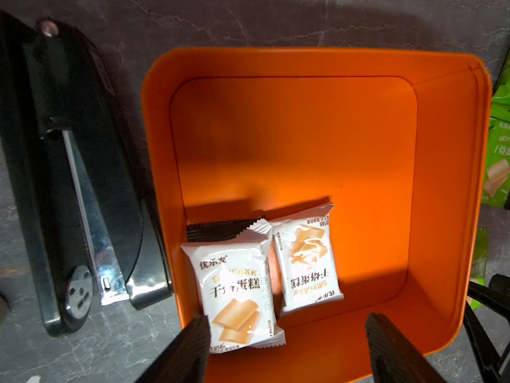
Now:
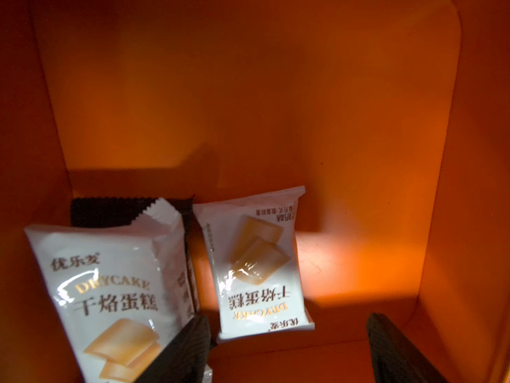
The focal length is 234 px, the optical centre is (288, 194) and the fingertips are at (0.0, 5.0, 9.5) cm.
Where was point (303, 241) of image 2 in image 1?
[334, 237]
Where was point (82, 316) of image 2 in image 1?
[213, 297]
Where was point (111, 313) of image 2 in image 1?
[230, 294]
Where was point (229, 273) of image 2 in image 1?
[291, 264]
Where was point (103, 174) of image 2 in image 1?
[206, 207]
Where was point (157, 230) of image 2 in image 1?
[259, 238]
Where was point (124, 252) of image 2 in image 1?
[242, 253]
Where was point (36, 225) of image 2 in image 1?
[185, 243]
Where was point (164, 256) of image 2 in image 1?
[265, 253]
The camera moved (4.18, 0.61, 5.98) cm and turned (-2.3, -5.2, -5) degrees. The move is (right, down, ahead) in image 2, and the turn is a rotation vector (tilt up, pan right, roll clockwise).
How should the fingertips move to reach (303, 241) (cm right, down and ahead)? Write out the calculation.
Same point in image 1: (334, 237)
Lens distortion: small
With the camera's turn undone = (334, 237) rotated by (2.3, 5.2, 5) degrees = (352, 233)
Parallax in x = 352 - 303 = 49 px
Pixels from centre = 352 - 288 = 64 px
Depth = (focal length * move right - pixels from centre * move ahead) / parallax = (234 * 4.18 - 64 * 5.98) / 49 = (978.12 - 382.72) / 49 = 595.4 / 49 = 12.2 cm
Right of the camera = (x - centre x) * depth / focal length = (303 - 288) * 12.2 / 234 = 0.8 cm
Down from the camera = (y - centre y) * depth / focal length = (241 - 194) * 12.2 / 234 = 2.5 cm
From the fingertips = (right, down, depth) - fingertips = (0.8, 2.5, 12.2) - (0.0, 5.0, 9.5) = (0.8, -2.5, 2.7) cm
If I closed now, would that point be between the fingertips? no
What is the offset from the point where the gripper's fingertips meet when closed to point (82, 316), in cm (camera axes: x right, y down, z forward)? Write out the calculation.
Same point in image 1: (213, 297)
Lens distortion: small
With the camera's turn undone = (213, 297) rotated by (2.3, 5.2, 5) degrees = (229, 278)
Parallax in x = 229 - 82 = 147 px
Pixels from centre = 229 - 288 = -59 px
Depth = (focal length * move right - pixels from centre * move ahead) / parallax = (234 * 4.18 - (-59) * 5.98) / 147 = (978.12 - (-352.82)) / 147 = 1330.94 / 147 = 9.1 cm
Right of the camera: about -8.0 cm
Down from the camera: about 4.4 cm
From the fingertips = (right, down, depth) - fingertips = (-8.0, 4.4, 9.1) - (0.0, 5.0, 9.5) = (-8.0, -0.6, -0.4) cm
If I closed now, would that point be between the fingertips? no
